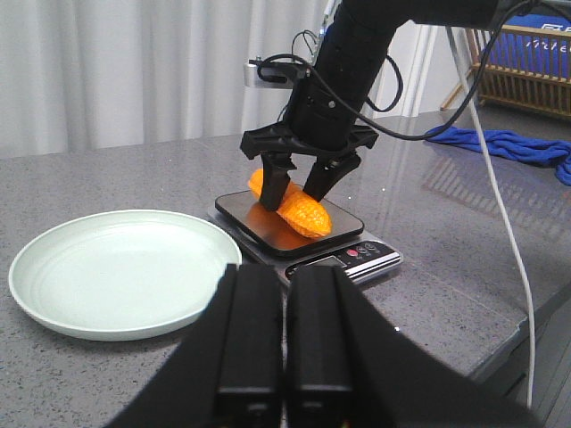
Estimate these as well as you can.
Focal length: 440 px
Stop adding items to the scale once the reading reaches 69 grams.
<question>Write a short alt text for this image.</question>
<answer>A robot arm gripping an orange item above a scale beside a pale round dish.</answer>
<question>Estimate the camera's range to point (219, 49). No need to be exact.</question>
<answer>0.81 m</answer>
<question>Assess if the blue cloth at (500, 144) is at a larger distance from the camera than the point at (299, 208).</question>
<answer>Yes</answer>
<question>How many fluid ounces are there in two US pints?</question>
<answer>Two US pints equal 32 US fluid ounces.</answer>
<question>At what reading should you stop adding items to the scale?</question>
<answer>69 grams</answer>
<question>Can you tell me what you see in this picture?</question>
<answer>A black robot arm holds an orange object over a small scale with a dark top, next to a round, pale dish on a grey speckled table, with a bunched blue cloth further back.</answer>
